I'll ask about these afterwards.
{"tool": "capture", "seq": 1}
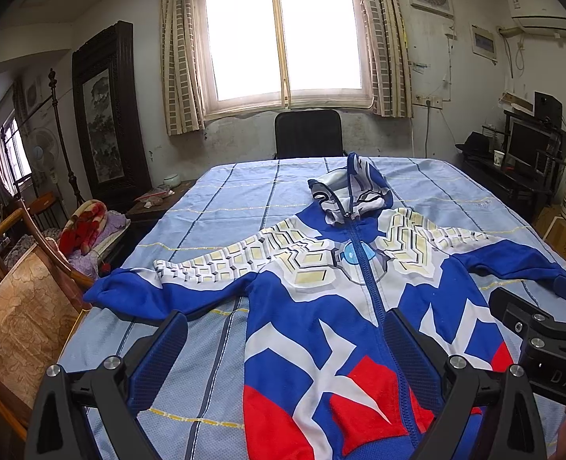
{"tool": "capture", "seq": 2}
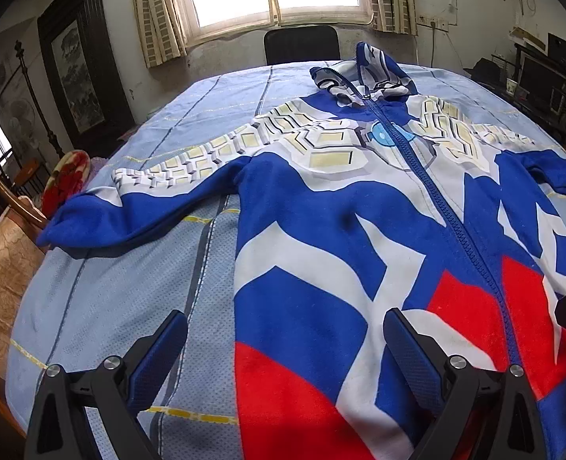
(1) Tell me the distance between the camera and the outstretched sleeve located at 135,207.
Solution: The estimated depth of the outstretched sleeve located at 135,207 from the camera is 0.209 meters.
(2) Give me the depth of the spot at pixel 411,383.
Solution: Along the camera's viewing axis, the spot at pixel 411,383 is 0.071 meters out.
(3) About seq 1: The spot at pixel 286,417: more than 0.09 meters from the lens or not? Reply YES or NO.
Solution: YES
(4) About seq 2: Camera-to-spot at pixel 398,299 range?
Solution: The depth of the spot at pixel 398,299 is 0.120 meters.
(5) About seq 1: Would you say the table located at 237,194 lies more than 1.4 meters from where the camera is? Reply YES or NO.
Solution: NO
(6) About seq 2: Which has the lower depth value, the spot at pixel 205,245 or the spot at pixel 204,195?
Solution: Depth-wise, of the spot at pixel 205,245 and the spot at pixel 204,195, the nearer is the spot at pixel 205,245.
